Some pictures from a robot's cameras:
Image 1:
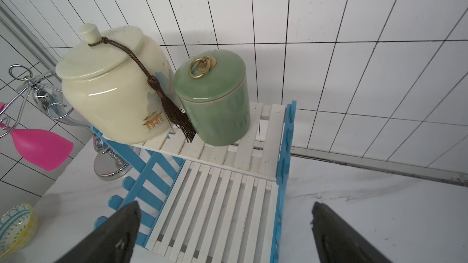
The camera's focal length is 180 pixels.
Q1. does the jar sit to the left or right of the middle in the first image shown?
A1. left

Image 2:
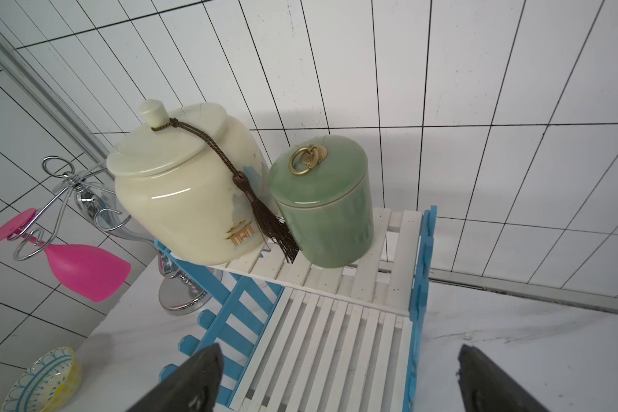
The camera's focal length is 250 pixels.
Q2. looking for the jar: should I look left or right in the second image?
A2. left

